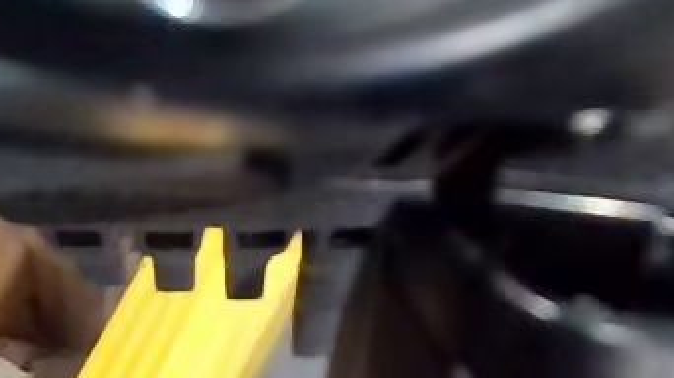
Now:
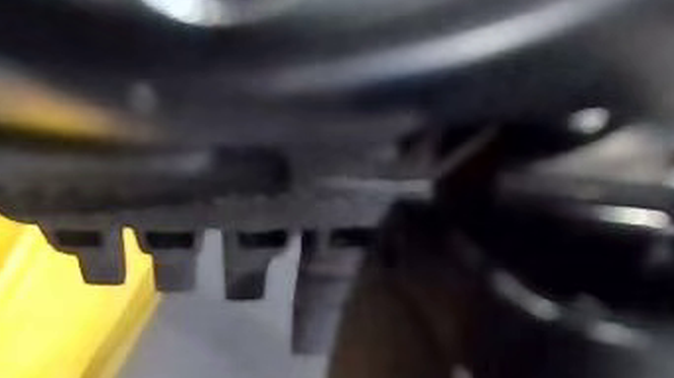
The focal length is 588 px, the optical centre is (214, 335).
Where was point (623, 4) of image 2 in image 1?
on the gripper
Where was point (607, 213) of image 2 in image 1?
moved
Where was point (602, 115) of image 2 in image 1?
on the gripper
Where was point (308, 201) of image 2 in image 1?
on the gripper
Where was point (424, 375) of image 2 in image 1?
on the gripper
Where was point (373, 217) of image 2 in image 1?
on the gripper
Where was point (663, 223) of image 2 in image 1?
on the gripper
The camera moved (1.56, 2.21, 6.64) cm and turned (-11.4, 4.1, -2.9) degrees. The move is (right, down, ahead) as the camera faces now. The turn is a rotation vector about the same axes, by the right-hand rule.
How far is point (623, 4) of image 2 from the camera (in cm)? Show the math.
Same point in image 1: it moves with the camera, so can't triangulate
Estimated depth ~ 4.3 cm
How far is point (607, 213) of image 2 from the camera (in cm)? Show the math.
Same point in image 1: it moved, so can't triangulate
Estimated depth ~ 5.0 cm
